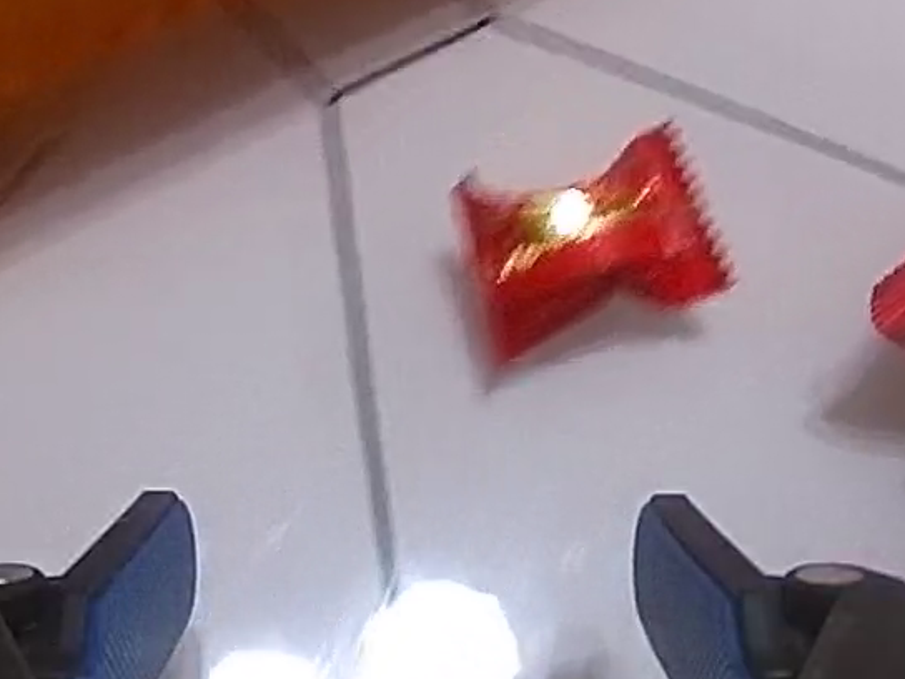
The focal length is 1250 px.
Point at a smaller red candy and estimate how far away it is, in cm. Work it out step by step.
Position in the image: (548, 255)
Edge pixels: (473, 275), (697, 203)
Span in the image = sqrt((697 - 473)**2 + (275 - 203)**2) = 235 px
Real span ~ 4.4 cm
Distance from the camera = focal length * real span / span in the image = 1250 * 4.4 / 235 = 23.4 cm
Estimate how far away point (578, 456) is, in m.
0.21
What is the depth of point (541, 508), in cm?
20.7
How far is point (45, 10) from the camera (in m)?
0.23
